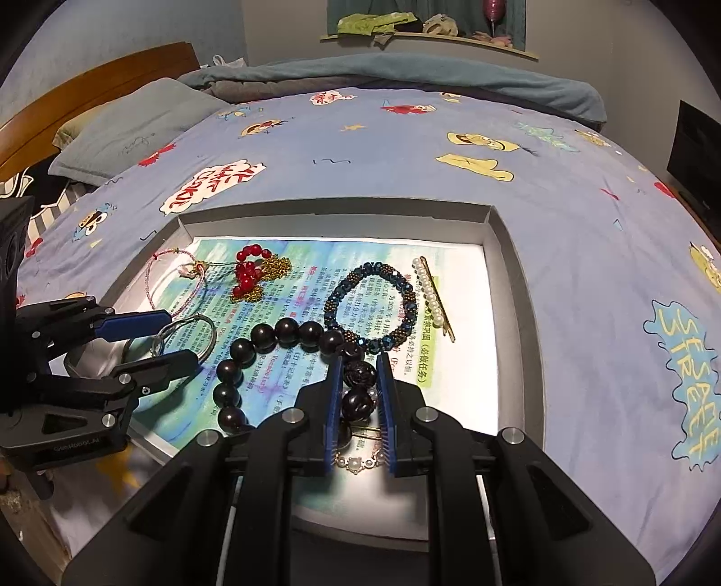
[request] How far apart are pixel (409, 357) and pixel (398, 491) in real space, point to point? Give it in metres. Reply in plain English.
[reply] Between pixel (409, 357) and pixel (398, 491), the distance is 0.068m.
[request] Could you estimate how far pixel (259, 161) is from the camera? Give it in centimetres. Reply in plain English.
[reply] The distance between the lens and pixel (259, 161) is 37.5cm.
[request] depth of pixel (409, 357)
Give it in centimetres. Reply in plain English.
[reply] Measured from the camera, pixel (409, 357) is 13.9cm away.
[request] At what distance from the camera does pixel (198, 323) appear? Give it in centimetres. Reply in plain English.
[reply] The estimated depth of pixel (198, 323) from the camera is 17.4cm.
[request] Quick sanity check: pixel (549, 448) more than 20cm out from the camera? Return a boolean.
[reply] false
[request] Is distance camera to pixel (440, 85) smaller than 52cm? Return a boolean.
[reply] false
